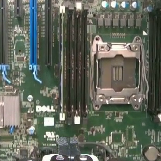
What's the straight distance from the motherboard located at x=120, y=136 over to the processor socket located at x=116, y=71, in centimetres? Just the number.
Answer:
9
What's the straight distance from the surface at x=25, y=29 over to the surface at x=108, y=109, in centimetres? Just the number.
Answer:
16
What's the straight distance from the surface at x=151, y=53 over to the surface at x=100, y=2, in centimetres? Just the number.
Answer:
10
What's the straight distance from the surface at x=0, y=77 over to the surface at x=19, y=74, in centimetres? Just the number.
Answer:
3
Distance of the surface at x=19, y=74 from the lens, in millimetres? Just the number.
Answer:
246
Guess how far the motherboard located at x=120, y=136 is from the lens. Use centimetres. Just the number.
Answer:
27
